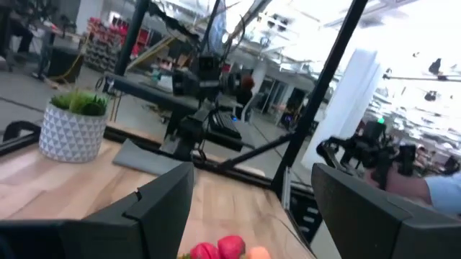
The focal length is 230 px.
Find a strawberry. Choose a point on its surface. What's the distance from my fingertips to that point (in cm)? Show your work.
Where the fingertips would meet: pixel (254, 172), depth ≈ 11.0 cm
Strawberry: pixel (231, 244), depth ≈ 38.7 cm
Forward = object depth − fingertip depth = 38.7 − 11.0 = 27.7 cm
Right of the fingertips ≈ -1.1 cm
Down from the fingertips ≈ 16.8 cm
Straight-line distance = √(forward² + right² + down²) = √(27.7² + (-1.1)² + 16.8²) = 32.4 cm
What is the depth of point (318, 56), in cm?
485.4
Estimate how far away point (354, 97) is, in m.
3.761
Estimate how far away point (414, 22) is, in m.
3.582
